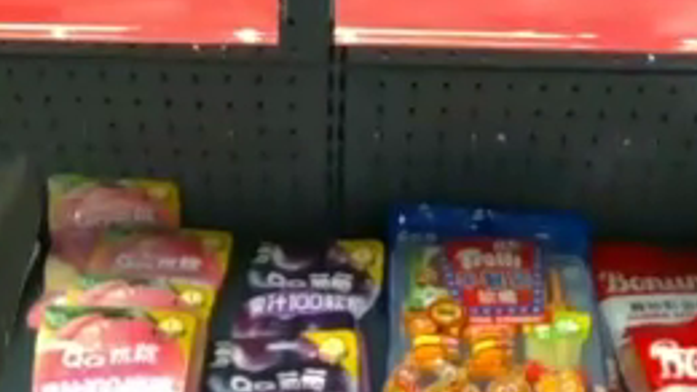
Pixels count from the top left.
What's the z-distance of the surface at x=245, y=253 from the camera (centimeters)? The depth is 72.2 cm.
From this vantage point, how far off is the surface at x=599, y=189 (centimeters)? The camera is 72.0 cm from the surface at x=599, y=189.
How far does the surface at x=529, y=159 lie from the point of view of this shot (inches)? 27.6 in, roughly.
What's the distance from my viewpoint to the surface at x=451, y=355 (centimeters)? Looks like 61.0 cm.
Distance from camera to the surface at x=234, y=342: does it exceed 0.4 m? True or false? true
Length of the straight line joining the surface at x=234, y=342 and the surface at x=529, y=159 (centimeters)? It's about 27.5 cm.
